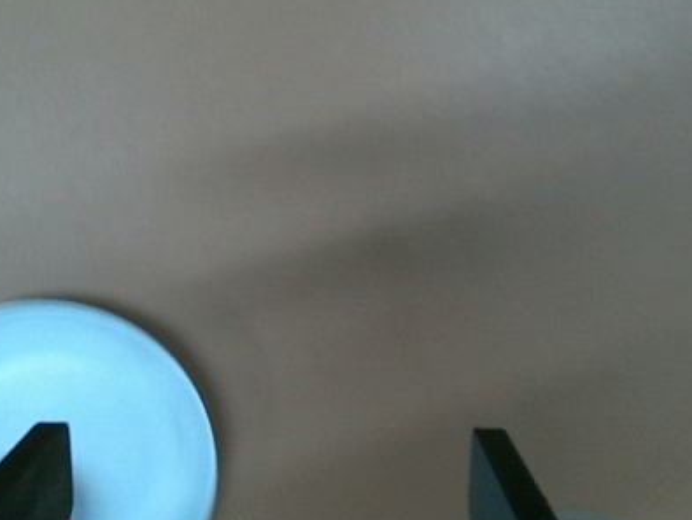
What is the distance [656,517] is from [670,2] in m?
0.368

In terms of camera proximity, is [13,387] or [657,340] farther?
[657,340]

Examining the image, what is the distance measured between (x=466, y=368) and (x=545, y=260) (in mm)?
91

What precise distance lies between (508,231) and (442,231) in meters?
0.047

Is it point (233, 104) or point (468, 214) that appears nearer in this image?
point (233, 104)

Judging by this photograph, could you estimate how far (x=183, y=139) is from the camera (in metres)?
0.405

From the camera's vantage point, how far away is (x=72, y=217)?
0.397 metres

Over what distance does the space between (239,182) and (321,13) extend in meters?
0.118

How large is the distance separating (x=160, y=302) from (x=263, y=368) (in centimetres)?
7.8

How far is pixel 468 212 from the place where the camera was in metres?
0.453

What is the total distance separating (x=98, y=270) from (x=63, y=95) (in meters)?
0.106

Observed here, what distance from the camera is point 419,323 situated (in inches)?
17.93

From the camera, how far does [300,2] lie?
410mm

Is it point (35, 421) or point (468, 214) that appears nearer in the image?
point (35, 421)

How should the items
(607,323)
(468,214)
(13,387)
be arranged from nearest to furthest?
1. (13,387)
2. (468,214)
3. (607,323)

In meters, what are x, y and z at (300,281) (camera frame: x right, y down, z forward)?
(-0.029, 0.013, 0.434)

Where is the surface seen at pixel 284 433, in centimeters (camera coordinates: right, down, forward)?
(-4.0, 11.1, 44.5)

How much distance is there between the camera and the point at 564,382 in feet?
1.592

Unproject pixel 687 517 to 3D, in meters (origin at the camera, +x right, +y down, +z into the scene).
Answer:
(0.251, 0.188, 0.522)

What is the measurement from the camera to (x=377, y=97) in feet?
1.406

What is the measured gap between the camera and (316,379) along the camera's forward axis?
0.445 m

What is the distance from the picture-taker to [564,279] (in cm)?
47.5

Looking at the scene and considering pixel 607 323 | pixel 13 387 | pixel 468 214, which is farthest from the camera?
pixel 607 323
